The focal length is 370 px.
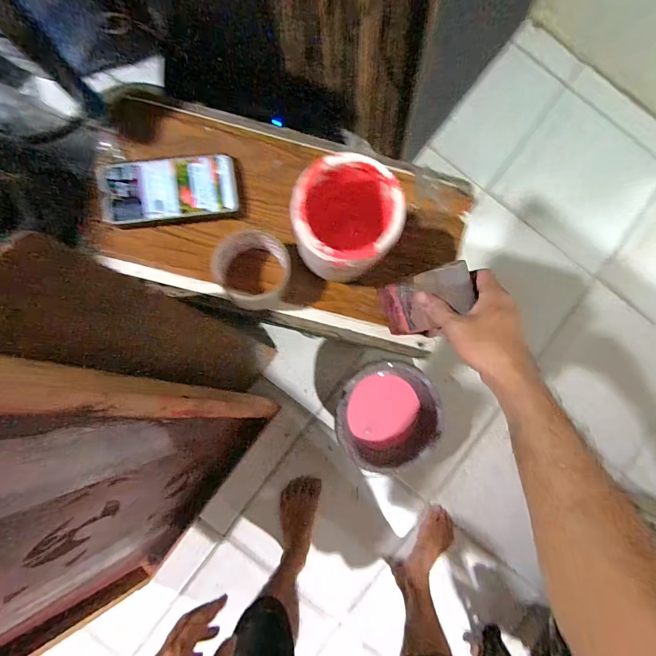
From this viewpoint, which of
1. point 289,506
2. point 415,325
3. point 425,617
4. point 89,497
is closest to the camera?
point 415,325

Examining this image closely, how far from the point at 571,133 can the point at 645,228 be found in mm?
366

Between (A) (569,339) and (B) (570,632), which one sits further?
(A) (569,339)

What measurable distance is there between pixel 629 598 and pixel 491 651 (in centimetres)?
106.0

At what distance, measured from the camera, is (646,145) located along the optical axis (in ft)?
3.536

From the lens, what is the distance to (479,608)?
1035 mm

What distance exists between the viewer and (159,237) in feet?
1.578

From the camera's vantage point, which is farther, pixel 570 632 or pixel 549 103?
pixel 549 103

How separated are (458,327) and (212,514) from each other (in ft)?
3.046

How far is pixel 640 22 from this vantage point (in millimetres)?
939

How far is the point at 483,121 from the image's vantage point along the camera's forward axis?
1082 millimetres

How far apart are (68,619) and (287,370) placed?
693 millimetres

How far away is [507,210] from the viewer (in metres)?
1.024

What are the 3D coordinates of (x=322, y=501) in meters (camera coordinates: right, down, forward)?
(-0.015, 0.479, 1.035)

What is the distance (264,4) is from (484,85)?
23.97 inches

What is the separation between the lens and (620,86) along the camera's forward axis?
107.8 cm

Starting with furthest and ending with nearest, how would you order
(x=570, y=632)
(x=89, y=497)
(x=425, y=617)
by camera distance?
1. (x=425, y=617)
2. (x=89, y=497)
3. (x=570, y=632)

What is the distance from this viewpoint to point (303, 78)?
3.083 ft

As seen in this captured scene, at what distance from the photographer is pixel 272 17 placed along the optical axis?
0.856 meters

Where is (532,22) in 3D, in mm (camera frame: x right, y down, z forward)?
(584, -870, 1066)

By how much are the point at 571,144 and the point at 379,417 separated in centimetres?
98.8

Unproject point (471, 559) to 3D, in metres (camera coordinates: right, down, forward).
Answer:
(0.404, 0.652, 1.055)

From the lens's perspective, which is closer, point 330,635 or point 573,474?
point 573,474
